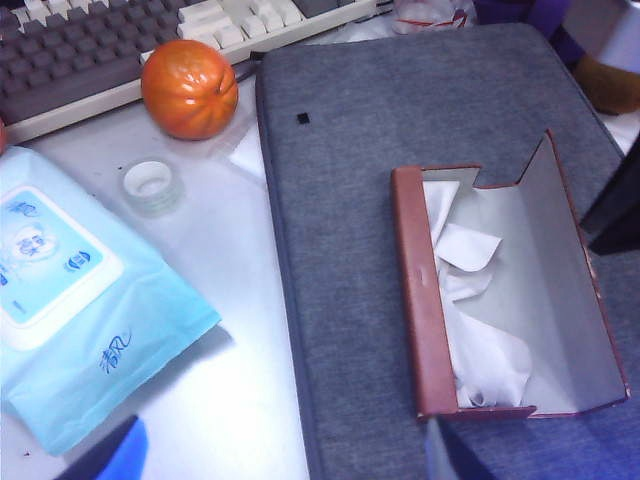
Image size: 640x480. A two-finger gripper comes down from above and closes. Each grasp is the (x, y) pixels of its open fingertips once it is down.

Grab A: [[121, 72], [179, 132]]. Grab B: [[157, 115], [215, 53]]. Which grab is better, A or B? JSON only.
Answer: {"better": "B", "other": "slips"}

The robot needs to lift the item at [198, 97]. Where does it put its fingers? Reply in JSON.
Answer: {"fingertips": [[137, 77], [238, 90]]}

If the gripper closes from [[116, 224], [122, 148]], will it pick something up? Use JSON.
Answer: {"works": false, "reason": "slips"}

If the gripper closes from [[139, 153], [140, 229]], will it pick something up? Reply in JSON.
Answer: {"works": true}

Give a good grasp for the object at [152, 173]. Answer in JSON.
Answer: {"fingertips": [[112, 204], [190, 172]]}

